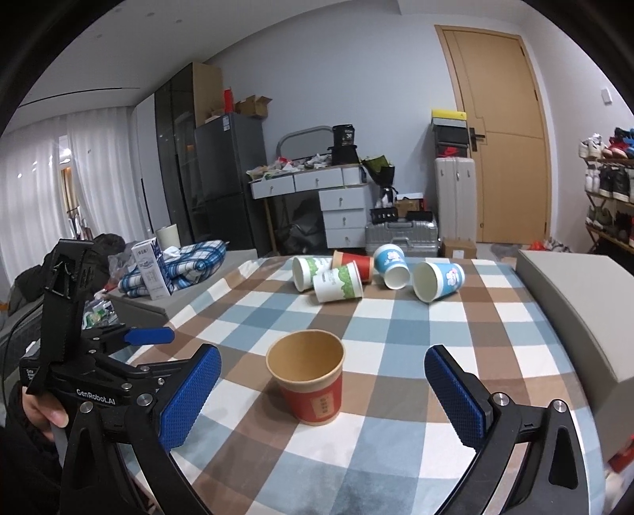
The distance from the camera to the point at [384, 321] exceeds that to the red cup @ [309, 384] by 19.5 cm.
The photo places the point at [201, 180] at a depth of 202.7 cm.
The depth of the point at [270, 362] is 20.0 cm.
Looking through the camera, the point at [350, 330] is about 36.3 cm away.
The straight-line distance between the point at [350, 330] and the red cup @ [309, 384] is 19.4 cm.
The camera is separated from the point at [283, 105] by 194.4 cm.
